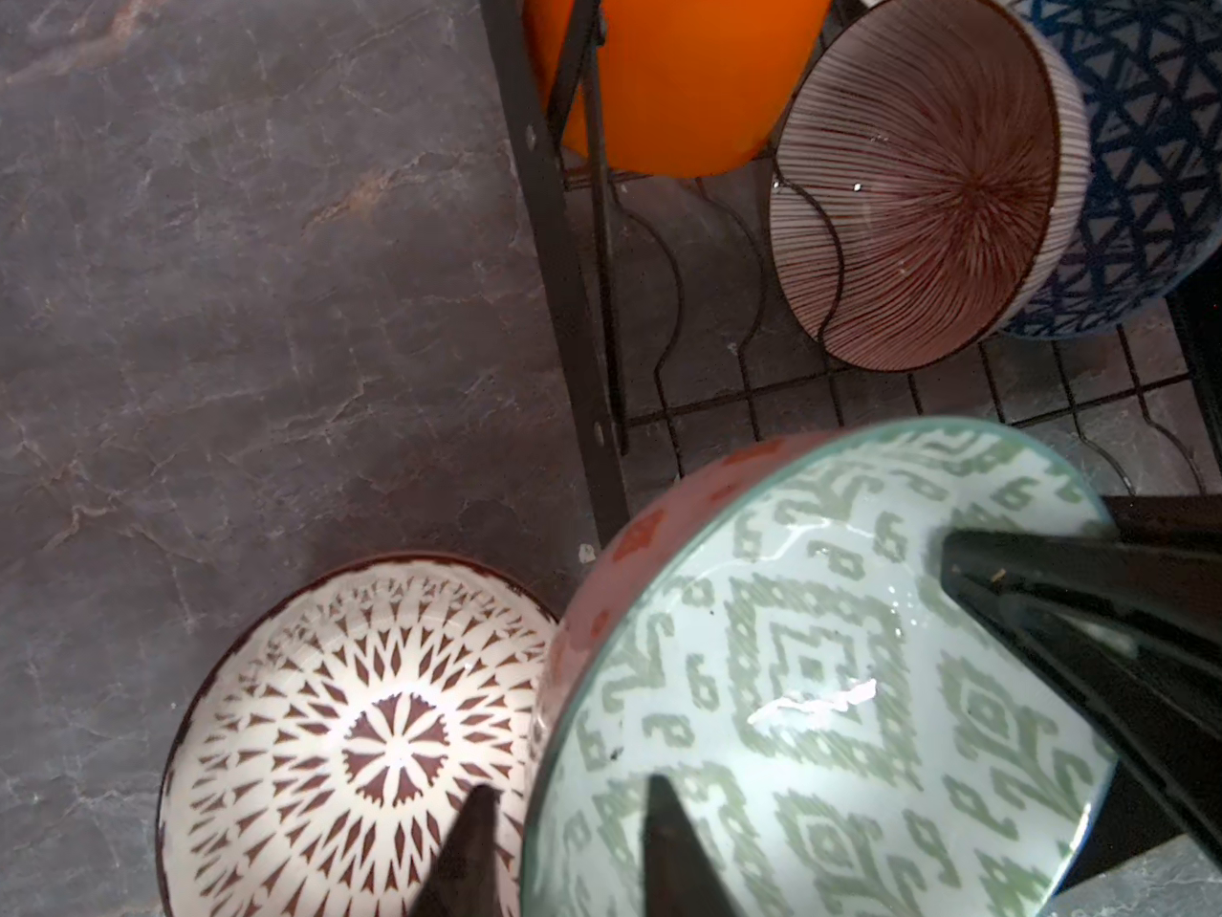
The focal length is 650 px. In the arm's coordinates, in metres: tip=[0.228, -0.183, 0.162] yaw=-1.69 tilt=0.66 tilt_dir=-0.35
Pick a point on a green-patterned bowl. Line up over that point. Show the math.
Green-patterned bowl: at (885, 775)
Spot straight below the gripper: (516, 697)
Offset right in the picture ≈ 0.082 m
Offset up in the picture ≈ -0.011 m
Picture right, in the arm's axes = (cos(yaw), sin(yaw)) = (cos(-1.69), sin(-1.69)) = (-0.119, -0.993)
Picture up, in the arm's axes = (-sin(yaw), cos(yaw)) = (0.993, -0.119)
Move = offset right × picture right + offset up × picture up = 0.082 × (-0.119, -0.993) + (-0.011) × (0.993, -0.119) = (-0.021, -0.080) m
Goal = tip + move = (0.228, -0.183) + (-0.021, -0.080) = (0.207, -0.263) m
Distance to move = √((-0.021)² + (-0.080)²) = 0.083 m
Lined up to begin with (within 0.02 m)? 0.083 ≥ 0.02, so no
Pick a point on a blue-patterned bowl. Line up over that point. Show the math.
Blue-patterned bowl: at (1153, 42)
Spot straight below the gripper: (516, 697)
Offset right in the picture ≈ 0.221 m
Offset up in the picture ≈ 0.203 m
Picture right, in the arm's axes = (cos(yaw), sin(yaw)) = (cos(-1.69), sin(-1.69)) = (-0.119, -0.993)
Picture up, in the arm's axes = (-sin(yaw), cos(yaw)) = (0.993, -0.119)
Move = offset right × picture right + offset up × picture up = 0.221 × (-0.119, -0.993) + 0.203 × (0.993, -0.119) = (0.175, -0.244) m
Goal = tip + move = (0.228, -0.183) + (0.175, -0.244) = (0.403, -0.427) m
Distance to move = √(0.175² + (-0.244)²) = 0.300 m
Lined up to begin with (within 0.02 m)? 0.300 ≥ 0.02, so no
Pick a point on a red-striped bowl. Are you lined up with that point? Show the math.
Red-striped bowl: at (930, 158)
Spot straight below the gripper: (516, 697)
Offset right in the picture ≈ 0.158 m
Offset up in the picture ≈ 0.177 m
Picture right, in the arm's axes = (cos(yaw), sin(yaw)) = (cos(-1.69), sin(-1.69)) = (-0.119, -0.993)
Picture up, in the arm's axes = (-sin(yaw), cos(yaw)) = (0.993, -0.119)
Move = offset right × picture right + offset up × picture up = 0.158 × (-0.119, -0.993) + 0.177 × (0.993, -0.119) = (0.157, -0.178) m
Goal = tip + move = (0.228, -0.183) + (0.157, -0.178) = (0.385, -0.361) m
Distance to move = √(0.157² + (-0.178)²) = 0.237 m
Lined up (within 0.02 m)? 0.237 ≥ 0.02, so no
